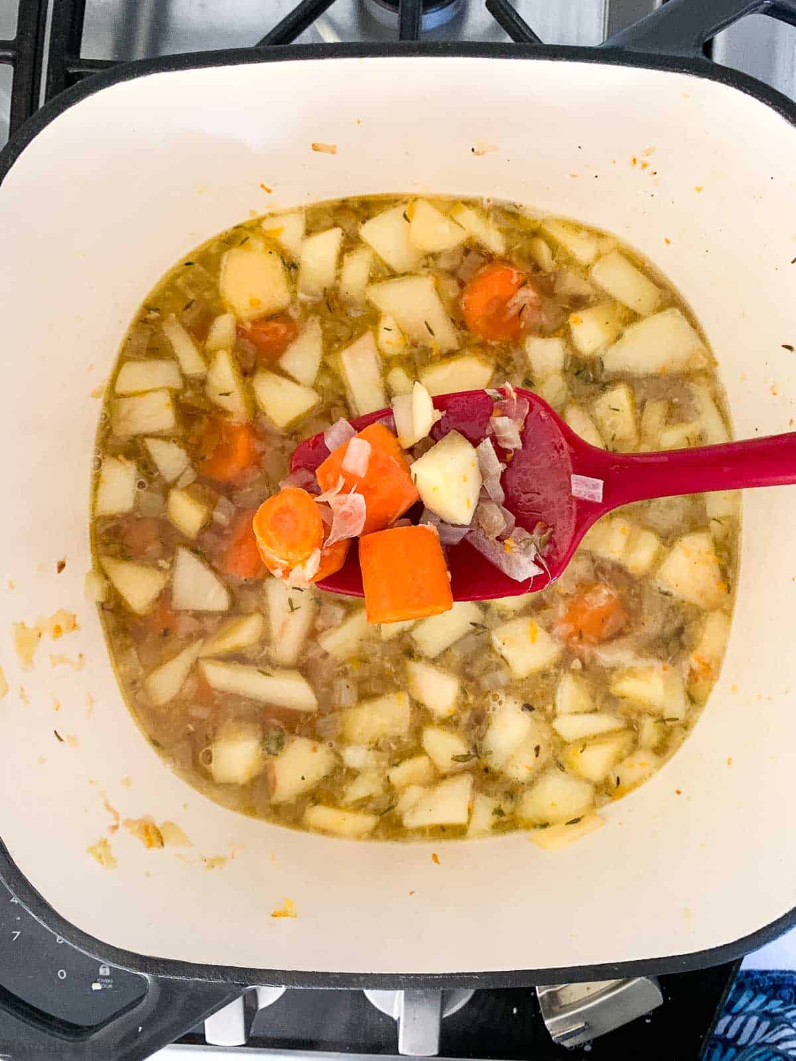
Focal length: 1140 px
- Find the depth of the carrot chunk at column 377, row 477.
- 15.0 inches.
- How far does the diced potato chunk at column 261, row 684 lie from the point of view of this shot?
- 17.0 inches.
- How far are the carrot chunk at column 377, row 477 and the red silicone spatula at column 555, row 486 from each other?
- 2.5 inches.
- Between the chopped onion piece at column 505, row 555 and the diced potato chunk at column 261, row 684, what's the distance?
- 4.3 inches.
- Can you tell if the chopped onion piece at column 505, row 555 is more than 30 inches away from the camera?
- No.
